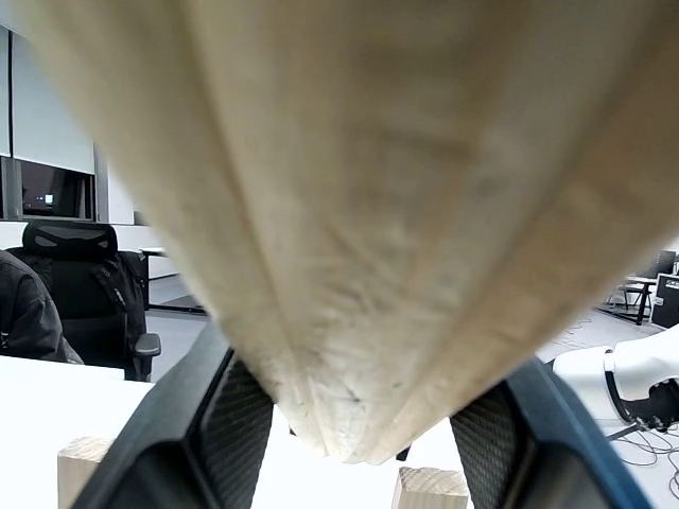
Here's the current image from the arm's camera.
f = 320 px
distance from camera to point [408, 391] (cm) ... 7
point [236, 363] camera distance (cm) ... 6
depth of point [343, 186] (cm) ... 3
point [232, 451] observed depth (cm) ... 6
